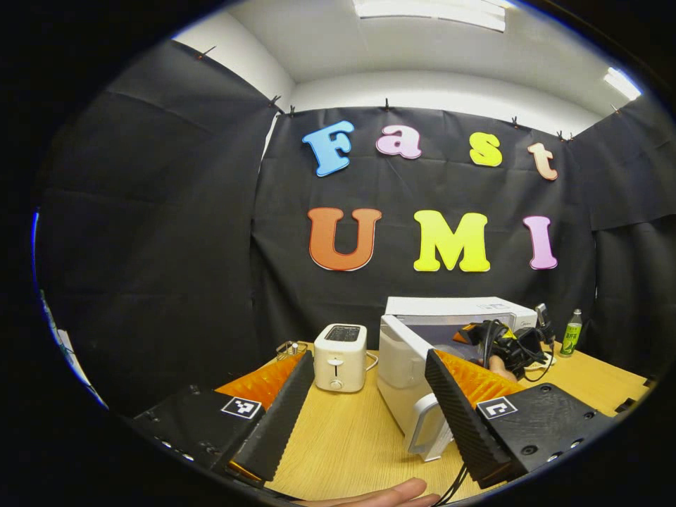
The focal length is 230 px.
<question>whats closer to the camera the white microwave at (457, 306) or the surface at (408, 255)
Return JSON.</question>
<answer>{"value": "white microwave at (457, 306)"}</answer>
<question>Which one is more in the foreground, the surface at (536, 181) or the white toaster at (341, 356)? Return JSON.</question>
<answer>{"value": "white toaster at (341, 356)"}</answer>
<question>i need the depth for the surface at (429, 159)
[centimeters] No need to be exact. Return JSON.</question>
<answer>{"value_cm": 85}</answer>
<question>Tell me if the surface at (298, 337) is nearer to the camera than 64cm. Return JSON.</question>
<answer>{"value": false}</answer>
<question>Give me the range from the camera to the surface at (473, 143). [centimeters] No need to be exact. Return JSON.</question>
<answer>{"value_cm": 81}</answer>
